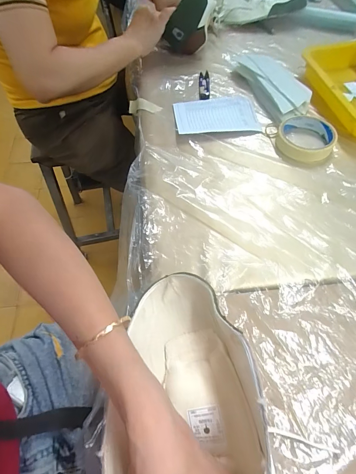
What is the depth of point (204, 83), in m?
0.564
